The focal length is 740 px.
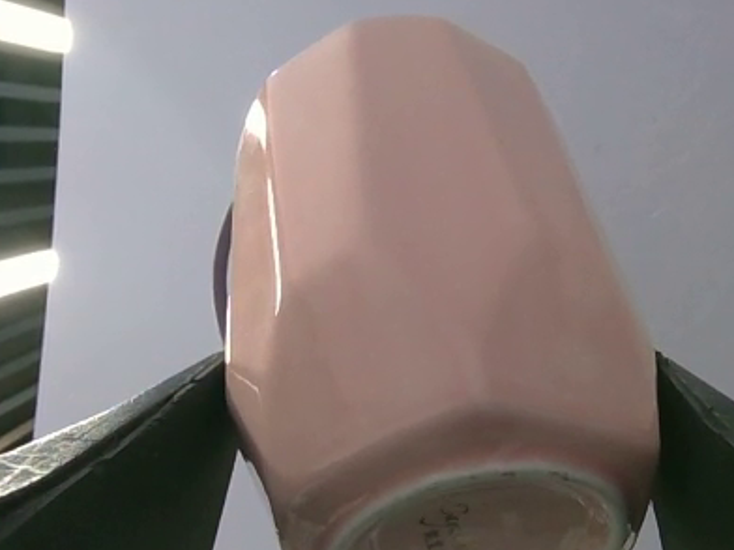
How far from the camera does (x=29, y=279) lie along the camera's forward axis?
306.0 centimetres

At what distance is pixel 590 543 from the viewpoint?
0.119 m

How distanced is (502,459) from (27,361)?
3447 mm

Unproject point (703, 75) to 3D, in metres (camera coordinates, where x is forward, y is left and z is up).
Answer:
(0.756, -0.363, 0.217)

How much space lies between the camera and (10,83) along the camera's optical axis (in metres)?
2.831

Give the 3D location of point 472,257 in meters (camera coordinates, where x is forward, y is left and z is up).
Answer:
(0.114, -0.017, 0.003)

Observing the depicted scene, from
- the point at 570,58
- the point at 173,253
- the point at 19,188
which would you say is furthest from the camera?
the point at 19,188

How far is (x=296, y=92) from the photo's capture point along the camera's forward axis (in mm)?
151

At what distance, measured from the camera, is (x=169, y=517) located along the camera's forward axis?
11.7 cm

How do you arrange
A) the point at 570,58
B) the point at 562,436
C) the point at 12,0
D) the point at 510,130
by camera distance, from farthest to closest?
the point at 12,0 → the point at 570,58 → the point at 510,130 → the point at 562,436

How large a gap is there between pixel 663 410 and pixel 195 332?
822 millimetres

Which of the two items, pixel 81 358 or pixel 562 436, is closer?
pixel 562 436

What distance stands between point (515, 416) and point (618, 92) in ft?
2.477

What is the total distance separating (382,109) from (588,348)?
5.9 centimetres

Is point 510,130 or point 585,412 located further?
point 510,130

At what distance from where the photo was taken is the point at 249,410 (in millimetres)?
118

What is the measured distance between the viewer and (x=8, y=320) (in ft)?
10.093

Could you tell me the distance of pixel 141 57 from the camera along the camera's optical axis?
856mm

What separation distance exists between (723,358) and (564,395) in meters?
0.800

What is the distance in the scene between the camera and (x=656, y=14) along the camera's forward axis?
29.74 inches

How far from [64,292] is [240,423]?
870mm

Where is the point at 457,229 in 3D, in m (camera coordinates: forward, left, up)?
(0.117, -0.015, 0.007)

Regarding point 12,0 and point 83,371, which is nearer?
point 83,371
